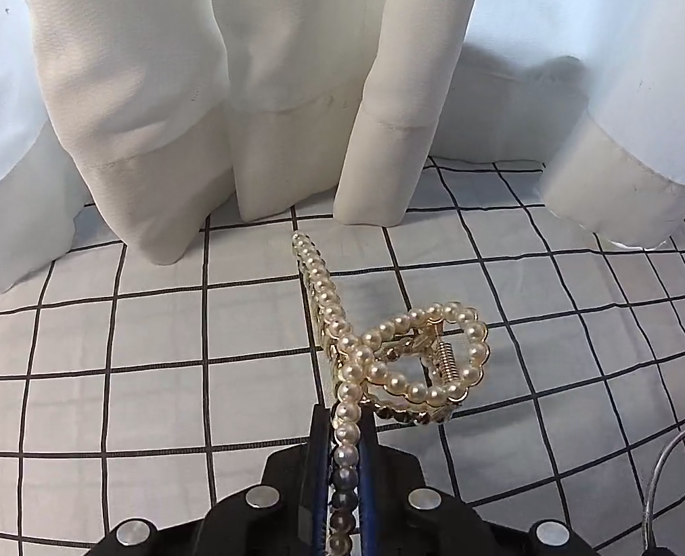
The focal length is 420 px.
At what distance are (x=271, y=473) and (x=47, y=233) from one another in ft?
0.602

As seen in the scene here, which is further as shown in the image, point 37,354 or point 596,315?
point 596,315

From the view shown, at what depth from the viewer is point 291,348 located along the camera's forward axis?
0.172m

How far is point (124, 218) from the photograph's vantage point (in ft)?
0.540

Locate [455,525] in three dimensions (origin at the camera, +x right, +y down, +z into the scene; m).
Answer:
(0.022, 0.047, 0.067)

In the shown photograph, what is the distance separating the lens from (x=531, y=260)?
21.1 cm

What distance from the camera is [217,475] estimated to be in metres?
0.139

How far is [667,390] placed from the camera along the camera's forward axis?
0.556ft

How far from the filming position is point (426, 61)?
0.129 meters

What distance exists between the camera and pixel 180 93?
13.9cm

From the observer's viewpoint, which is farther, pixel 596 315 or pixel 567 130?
pixel 567 130

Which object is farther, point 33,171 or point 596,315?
point 596,315

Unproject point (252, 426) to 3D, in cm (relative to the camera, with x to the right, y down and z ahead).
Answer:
(-3.5, 5.7, 15.1)

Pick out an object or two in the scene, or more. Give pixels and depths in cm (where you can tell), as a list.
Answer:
- bangle (656,469)
- checked cloth (72,402): 14.8 cm

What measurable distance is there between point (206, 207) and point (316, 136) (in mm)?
66

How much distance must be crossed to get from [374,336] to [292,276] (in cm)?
8.5

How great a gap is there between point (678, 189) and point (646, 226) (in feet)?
0.122

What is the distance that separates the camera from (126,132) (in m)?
0.136
